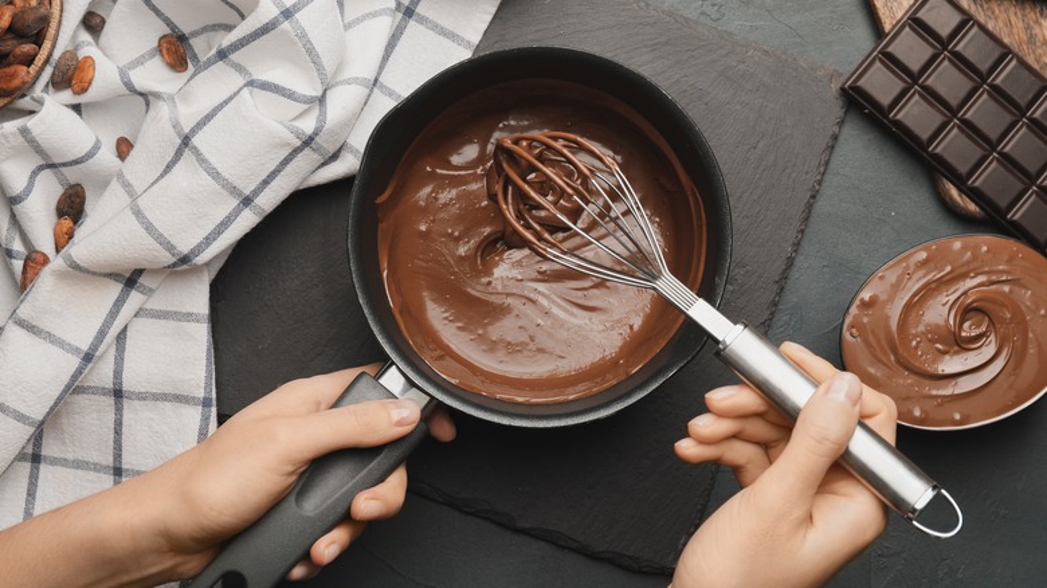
Q: distance between the whisk handle @ [865, 439] and the whisk @ [635, 257], in centimeters? Just the number.
14.6

Depth check: which is nearer the camera, the whisk handle @ [865, 439] or the whisk @ [635, 257]?
whisk handle

From this vantage point, how far off is the point at [42, 22], in centimeters? Just the number.
65.0

